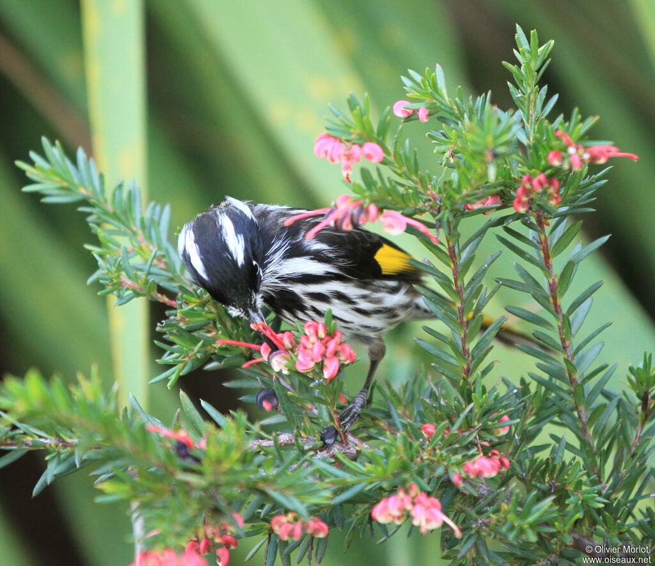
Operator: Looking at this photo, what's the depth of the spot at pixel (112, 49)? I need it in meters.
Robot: 0.34 m
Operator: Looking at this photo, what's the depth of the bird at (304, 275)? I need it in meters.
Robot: 0.35 m
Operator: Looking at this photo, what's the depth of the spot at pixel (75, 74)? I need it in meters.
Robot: 0.40 m
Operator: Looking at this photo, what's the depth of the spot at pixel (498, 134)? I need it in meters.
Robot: 0.19 m
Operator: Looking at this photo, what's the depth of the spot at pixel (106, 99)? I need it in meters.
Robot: 0.34 m
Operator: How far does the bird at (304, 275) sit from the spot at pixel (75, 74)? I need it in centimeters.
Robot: 13 cm
